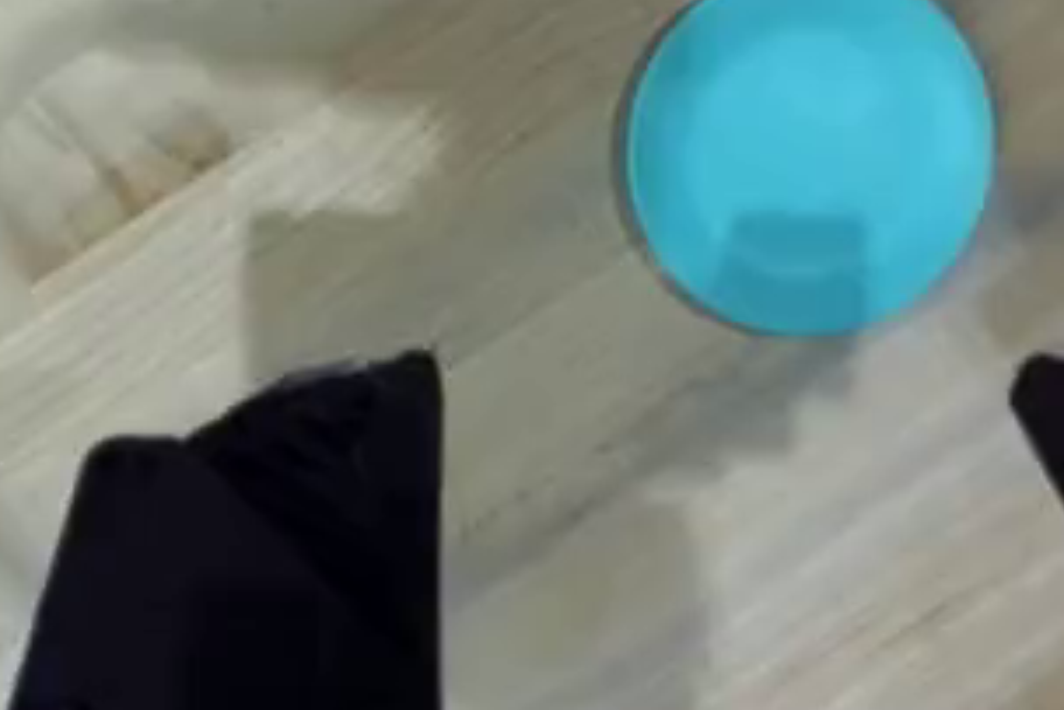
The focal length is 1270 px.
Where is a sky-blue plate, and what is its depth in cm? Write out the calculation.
Position in the image: (806, 120)
Endpoints: (621, 148), (992, 148)
Apparent span = 992 - 621 = 371 px
Real span: about 11.6 cm
Distance = focal length * real span / apparent span = 1270 * 11.6 / 371 = 39.7 cm
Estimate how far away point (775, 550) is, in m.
0.414
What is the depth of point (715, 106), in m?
0.392
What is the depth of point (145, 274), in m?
0.389
